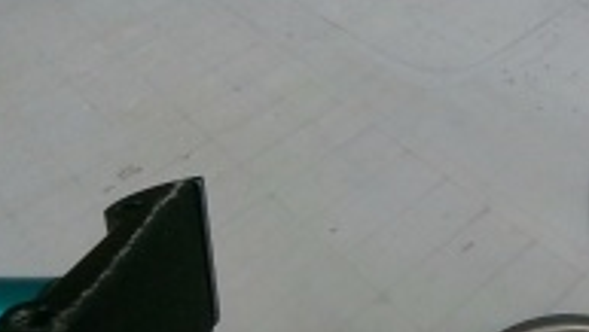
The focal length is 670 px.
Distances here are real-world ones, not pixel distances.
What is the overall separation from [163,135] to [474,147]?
120 millimetres

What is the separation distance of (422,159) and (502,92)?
1.86 inches

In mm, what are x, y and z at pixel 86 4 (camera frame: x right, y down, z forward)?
(-100, -79, 350)

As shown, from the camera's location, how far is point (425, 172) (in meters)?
0.230

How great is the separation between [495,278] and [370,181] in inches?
2.30

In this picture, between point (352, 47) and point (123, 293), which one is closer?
point (123, 293)

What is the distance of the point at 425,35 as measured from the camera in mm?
286

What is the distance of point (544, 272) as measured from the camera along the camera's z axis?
19.2 cm

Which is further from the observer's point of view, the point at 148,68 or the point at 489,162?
the point at 148,68

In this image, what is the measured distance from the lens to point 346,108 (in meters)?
0.261

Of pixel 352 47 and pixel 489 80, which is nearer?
pixel 489 80

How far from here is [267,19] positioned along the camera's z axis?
1.034 ft

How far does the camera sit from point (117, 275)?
0.075 meters

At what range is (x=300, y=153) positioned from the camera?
248 mm

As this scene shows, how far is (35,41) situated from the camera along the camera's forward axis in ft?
1.093

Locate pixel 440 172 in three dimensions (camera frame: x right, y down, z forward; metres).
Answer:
(0.052, 0.002, 0.229)

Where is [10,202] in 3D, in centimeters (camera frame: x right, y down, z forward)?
(-10.0, 1.3, 25.7)

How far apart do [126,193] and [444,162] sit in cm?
11.4

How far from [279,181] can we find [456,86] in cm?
8.1

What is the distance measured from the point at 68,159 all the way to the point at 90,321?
0.209 m

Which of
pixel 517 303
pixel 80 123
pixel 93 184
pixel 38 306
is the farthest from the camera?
pixel 80 123

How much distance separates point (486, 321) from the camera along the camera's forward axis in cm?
18.5

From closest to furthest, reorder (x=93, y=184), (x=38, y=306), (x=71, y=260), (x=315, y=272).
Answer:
1. (x=38, y=306)
2. (x=315, y=272)
3. (x=71, y=260)
4. (x=93, y=184)
